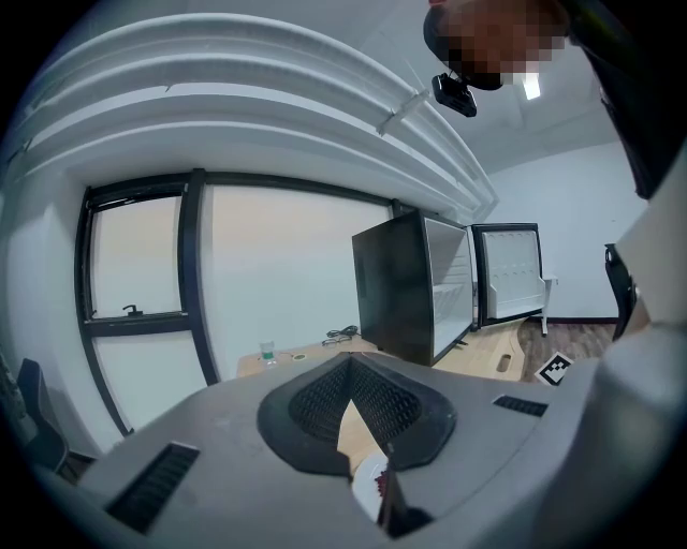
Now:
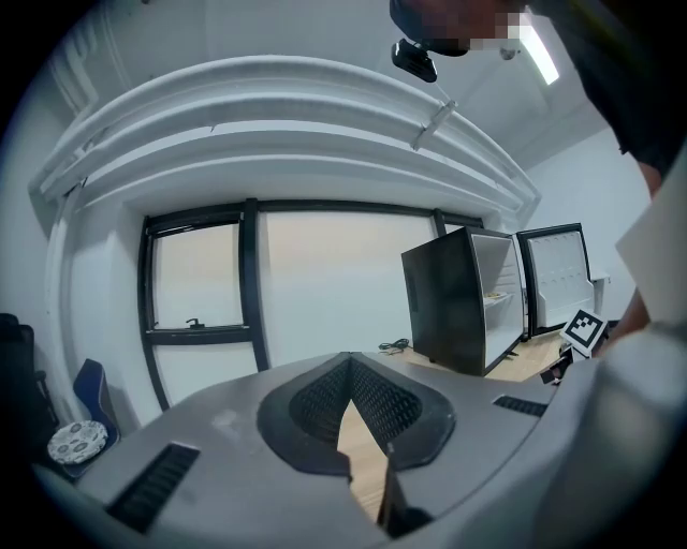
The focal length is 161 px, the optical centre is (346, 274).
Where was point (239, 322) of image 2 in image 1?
[178, 308]
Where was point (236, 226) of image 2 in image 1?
[179, 199]
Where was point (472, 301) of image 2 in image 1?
[422, 289]
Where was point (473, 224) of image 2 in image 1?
[428, 213]
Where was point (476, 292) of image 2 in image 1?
[425, 279]
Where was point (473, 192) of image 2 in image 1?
[434, 187]
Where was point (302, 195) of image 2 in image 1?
[254, 168]
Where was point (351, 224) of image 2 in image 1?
[305, 205]
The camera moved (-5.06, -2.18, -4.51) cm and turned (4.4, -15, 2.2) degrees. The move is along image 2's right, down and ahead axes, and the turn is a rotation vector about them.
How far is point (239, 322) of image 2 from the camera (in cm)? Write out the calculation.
Same point in image 1: (178, 308)
Lens distortion: too large to triangulate
Estimated depth: about 89.3 cm
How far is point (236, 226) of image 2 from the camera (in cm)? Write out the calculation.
Same point in image 1: (179, 199)
Lens distortion: too large to triangulate
Estimated depth: about 94.1 cm
